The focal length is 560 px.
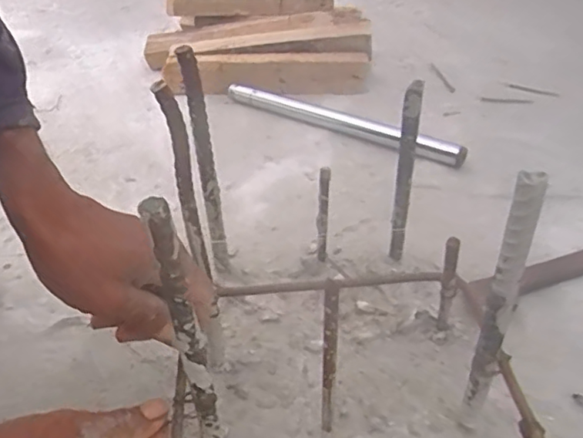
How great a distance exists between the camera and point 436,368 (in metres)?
0.489

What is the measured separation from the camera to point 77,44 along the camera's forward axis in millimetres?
1175

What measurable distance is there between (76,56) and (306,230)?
0.744 m

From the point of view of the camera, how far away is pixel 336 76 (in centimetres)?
91.7

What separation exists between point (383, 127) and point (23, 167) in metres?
0.524

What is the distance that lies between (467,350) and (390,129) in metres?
0.347

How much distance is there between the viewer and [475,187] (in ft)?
2.275

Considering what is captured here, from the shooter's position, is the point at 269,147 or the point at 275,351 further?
the point at 269,147

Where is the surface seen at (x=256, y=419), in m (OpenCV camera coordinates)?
(-0.027, 0.156, 0.437)

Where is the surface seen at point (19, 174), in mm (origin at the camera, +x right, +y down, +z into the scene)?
(-164, -27, 333)

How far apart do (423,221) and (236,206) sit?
222 mm

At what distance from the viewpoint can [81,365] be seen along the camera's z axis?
1.597 feet

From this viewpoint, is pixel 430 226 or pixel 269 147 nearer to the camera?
pixel 430 226

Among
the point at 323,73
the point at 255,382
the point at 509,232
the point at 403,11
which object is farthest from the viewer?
the point at 403,11

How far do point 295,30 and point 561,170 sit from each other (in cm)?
48.1

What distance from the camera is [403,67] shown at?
1038mm

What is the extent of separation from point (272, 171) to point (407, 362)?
1.090 feet

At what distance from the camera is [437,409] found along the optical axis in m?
0.456

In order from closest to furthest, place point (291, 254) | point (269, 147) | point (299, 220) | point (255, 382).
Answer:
point (255, 382) < point (291, 254) < point (299, 220) < point (269, 147)

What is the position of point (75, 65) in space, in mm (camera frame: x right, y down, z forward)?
(-413, -292, 1058)

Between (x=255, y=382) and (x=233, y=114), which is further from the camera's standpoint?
(x=233, y=114)

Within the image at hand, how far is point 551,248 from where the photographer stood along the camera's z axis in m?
0.647

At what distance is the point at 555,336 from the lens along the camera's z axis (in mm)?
521
